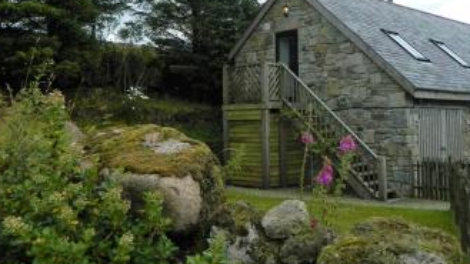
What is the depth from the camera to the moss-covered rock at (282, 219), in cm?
304.6
